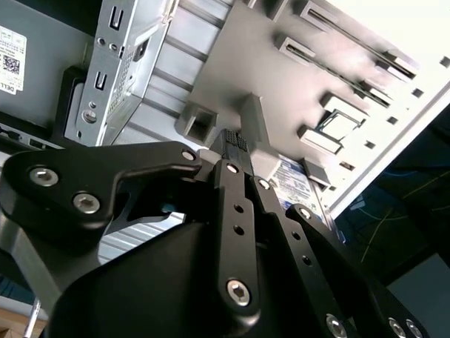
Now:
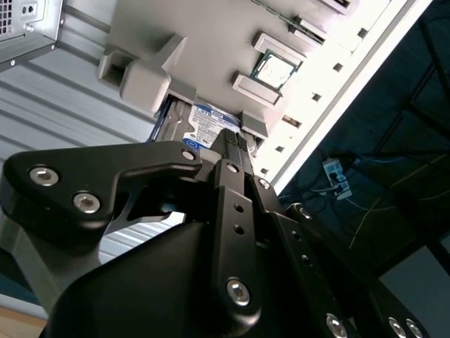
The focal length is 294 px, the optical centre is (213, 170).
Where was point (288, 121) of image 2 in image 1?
[343, 165]
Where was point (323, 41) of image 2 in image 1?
[388, 105]
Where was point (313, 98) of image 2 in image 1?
[366, 145]
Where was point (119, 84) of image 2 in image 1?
[202, 139]
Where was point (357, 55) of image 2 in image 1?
[411, 112]
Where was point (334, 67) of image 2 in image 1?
[389, 120]
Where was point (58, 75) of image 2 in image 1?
[138, 125]
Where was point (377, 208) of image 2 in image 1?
[389, 218]
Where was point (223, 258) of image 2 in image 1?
on the gripper
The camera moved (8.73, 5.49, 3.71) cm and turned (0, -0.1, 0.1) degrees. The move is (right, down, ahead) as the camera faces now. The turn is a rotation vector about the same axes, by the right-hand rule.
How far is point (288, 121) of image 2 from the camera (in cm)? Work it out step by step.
Match in image 1: (343, 165)
Lens distortion: small
Corrected for the turn = (343, 165) rotated by (0, 0.1, -0.1) degrees = (344, 165)
Disparity in x = 344 - 288 = 56 px
Pixels from centre = 344 - 213 = 131 px
Depth = (focal length * move right - pixels from centre * move ahead) / disparity = (294 * 8.73 - 131 * 3.71) / 56 = (2566.62 - 486.01) / 56 = 2080.61 / 56 = 37.2 cm
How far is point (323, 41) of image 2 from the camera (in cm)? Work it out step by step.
Match in image 1: (388, 105)
Lens distortion: small
Corrected for the turn = (388, 105) rotated by (0, 0.1, -0.1) degrees = (389, 105)
Disparity in x = 389 - 323 = 66 px
Pixels from centre = 389 - 213 = 176 px
Depth = (focal length * move right - pixels from centre * move ahead) / disparity = (294 * 8.73 - 176 * 3.71) / 66 = (2566.62 - 652.96) / 66 = 1913.66 / 66 = 29.0 cm
